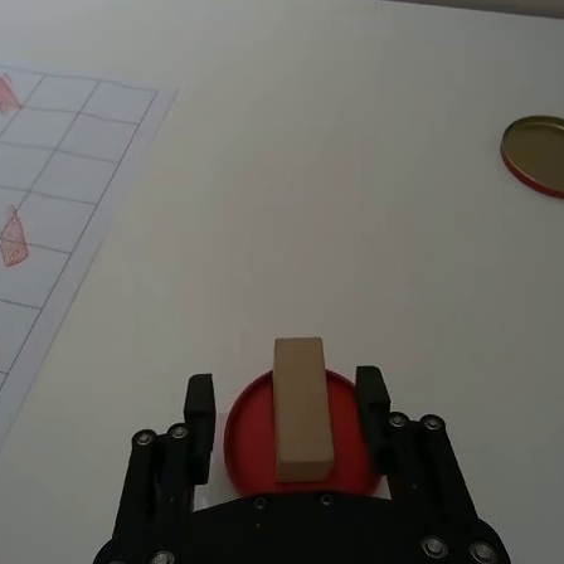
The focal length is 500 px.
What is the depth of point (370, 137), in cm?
29.4
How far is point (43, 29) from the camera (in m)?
0.334
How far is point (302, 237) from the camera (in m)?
0.257
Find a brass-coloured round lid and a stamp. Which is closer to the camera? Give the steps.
Brass-coloured round lid: pixel (557, 154), depth ≈ 28.8 cm
Stamp: pixel (298, 406), depth ≈ 17.4 cm
Comparison: 17.4 < 28.8
Closer to the camera: stamp
